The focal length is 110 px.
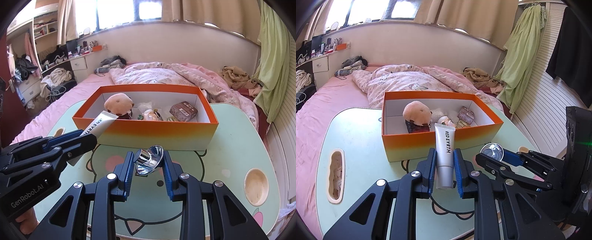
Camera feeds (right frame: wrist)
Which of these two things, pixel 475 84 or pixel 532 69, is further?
pixel 475 84

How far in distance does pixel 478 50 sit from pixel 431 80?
94.7 cm

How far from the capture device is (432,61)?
3.797ft

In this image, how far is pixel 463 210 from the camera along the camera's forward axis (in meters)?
0.137

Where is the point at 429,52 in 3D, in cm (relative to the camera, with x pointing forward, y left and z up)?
(107.8, 16.3, 78.2)

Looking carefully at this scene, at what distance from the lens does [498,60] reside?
1127 mm

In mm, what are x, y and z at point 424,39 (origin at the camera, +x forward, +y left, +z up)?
(963, 204, 907)

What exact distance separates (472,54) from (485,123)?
1.157 m

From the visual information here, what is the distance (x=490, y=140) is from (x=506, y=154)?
0.419ft

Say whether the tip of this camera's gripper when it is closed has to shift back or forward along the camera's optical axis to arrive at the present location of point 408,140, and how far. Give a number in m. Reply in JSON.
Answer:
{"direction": "forward", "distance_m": 0.020}

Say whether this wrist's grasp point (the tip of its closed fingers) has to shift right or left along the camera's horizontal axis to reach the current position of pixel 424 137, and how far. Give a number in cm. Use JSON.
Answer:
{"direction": "left", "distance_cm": 2.7}

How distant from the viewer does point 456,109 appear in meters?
0.322

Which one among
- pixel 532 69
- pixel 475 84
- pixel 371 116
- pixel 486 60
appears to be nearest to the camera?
pixel 371 116

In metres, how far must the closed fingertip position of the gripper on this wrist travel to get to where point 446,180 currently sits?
0.037

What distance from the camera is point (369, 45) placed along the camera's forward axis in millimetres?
887

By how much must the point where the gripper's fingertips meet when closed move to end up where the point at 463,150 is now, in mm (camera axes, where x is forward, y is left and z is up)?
(107, -44, -23)

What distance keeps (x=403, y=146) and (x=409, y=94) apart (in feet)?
0.431

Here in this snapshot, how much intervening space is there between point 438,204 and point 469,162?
0.101m

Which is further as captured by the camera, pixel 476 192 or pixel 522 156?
pixel 522 156

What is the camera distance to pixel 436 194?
0.152 meters

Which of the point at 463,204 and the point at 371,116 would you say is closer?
the point at 463,204

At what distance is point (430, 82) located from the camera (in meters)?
0.501

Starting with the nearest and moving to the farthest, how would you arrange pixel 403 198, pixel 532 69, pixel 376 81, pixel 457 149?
pixel 403 198 → pixel 457 149 → pixel 376 81 → pixel 532 69

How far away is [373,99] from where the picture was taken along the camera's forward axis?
0.460 meters

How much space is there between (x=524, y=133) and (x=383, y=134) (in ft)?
2.995

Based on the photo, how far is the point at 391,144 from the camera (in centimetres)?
14.5

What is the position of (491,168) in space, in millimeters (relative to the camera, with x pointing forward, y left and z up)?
(121, -58, -55)
